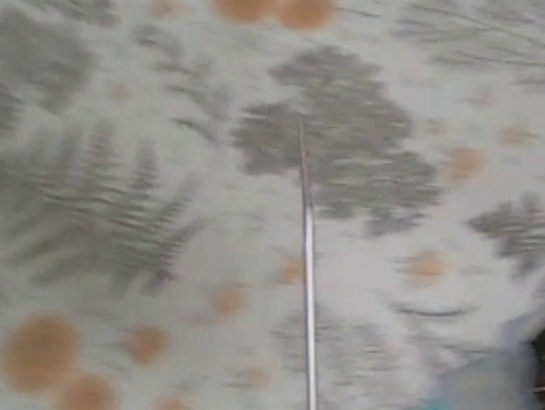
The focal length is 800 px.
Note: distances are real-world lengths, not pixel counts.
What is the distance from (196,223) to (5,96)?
0.559ft

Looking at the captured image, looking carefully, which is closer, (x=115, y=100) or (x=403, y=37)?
(x=403, y=37)

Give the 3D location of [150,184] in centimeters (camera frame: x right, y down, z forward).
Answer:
(-6.5, -1.0, 42.9)

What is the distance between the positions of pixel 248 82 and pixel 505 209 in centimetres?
16.2

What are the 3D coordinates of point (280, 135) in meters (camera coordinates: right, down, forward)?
(0.005, -0.036, 0.423)

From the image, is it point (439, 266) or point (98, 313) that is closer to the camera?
point (439, 266)

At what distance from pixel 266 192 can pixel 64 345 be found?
0.12 m

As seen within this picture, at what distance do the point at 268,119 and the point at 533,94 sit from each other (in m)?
0.14

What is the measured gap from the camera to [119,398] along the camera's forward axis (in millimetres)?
367

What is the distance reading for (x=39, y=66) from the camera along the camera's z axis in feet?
1.65

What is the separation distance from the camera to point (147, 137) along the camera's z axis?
0.45 meters

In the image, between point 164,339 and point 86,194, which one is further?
point 86,194

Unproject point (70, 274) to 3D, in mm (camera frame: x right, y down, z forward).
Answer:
(-103, 36, 412)

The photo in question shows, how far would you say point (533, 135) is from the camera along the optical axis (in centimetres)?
38.2

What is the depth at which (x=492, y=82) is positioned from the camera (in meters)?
0.41

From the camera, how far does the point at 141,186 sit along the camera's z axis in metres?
0.43

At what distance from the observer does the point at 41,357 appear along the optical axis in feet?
1.28

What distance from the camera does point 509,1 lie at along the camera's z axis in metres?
0.43

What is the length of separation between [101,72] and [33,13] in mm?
84

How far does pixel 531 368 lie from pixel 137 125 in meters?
0.28

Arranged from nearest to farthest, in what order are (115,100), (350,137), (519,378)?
(519,378) → (350,137) → (115,100)

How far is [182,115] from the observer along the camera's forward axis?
1.473ft

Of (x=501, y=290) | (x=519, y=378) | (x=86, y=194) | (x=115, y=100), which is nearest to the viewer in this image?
(x=519, y=378)
